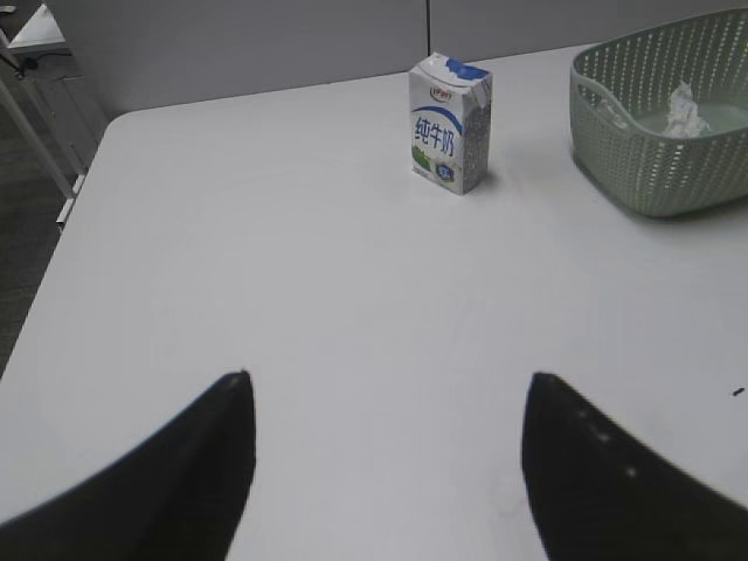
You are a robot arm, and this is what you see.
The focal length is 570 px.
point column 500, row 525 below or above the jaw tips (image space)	Below
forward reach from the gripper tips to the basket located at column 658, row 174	31.0 cm
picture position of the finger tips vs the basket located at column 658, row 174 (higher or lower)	Lower
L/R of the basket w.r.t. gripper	Right
